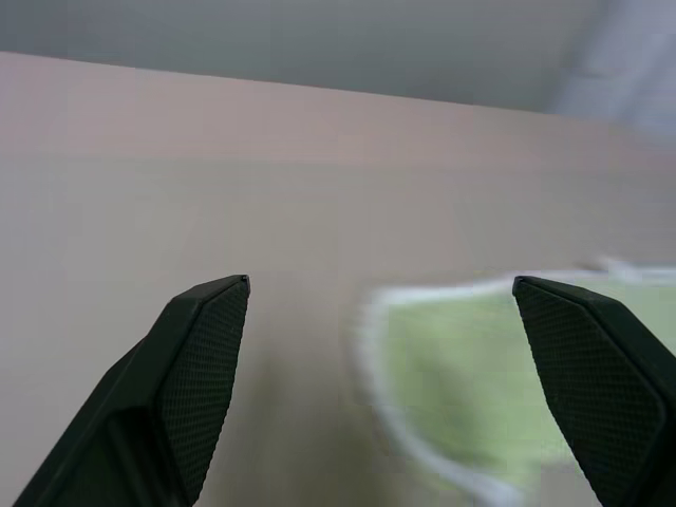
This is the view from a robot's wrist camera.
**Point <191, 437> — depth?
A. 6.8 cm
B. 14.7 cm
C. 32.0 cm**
A

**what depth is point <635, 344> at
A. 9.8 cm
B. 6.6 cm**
B

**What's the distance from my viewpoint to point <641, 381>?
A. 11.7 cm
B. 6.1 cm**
B

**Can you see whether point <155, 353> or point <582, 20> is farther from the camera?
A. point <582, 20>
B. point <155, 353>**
A

